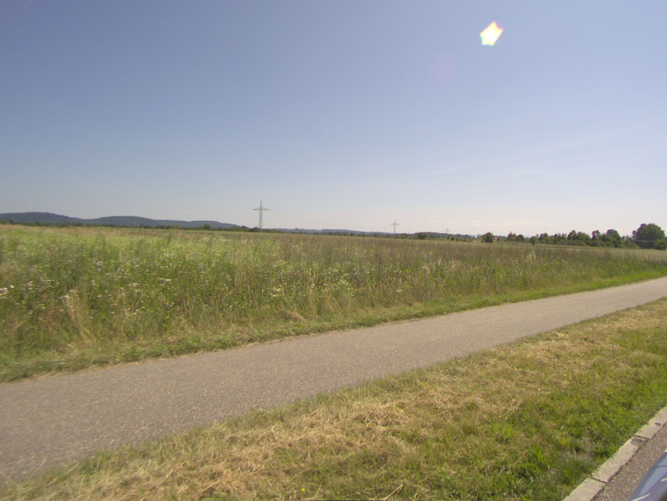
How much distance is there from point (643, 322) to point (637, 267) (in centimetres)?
2439

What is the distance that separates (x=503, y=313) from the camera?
36.4 feet

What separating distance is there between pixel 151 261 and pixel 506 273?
1430cm

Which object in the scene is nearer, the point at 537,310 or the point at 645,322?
the point at 645,322

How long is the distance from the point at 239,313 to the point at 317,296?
2767 millimetres

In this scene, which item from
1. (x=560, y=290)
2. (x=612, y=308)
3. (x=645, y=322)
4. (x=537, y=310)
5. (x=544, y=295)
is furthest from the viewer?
(x=560, y=290)

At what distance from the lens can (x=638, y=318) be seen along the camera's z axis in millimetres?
9178

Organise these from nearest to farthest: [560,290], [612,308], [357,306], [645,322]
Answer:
1. [645,322]
2. [357,306]
3. [612,308]
4. [560,290]

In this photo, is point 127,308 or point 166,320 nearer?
point 166,320

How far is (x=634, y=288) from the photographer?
1857 cm

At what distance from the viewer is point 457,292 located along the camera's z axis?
46.0 ft

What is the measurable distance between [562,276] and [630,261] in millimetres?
11879

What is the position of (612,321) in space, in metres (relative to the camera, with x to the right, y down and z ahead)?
(6.30, 1.55, 9.18)

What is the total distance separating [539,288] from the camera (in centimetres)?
1650

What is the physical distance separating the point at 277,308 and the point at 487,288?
8.02m

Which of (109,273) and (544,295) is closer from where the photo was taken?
(109,273)

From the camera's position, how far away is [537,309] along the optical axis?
38.9ft

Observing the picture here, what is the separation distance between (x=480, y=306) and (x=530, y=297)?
3.18 metres

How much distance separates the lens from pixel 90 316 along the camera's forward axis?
865 cm

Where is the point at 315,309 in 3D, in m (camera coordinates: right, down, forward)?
(-0.42, 1.37, 9.99)

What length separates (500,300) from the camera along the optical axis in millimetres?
12877

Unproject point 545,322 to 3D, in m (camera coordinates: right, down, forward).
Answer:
(5.06, 1.65, 9.74)

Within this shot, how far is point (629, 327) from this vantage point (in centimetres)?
779
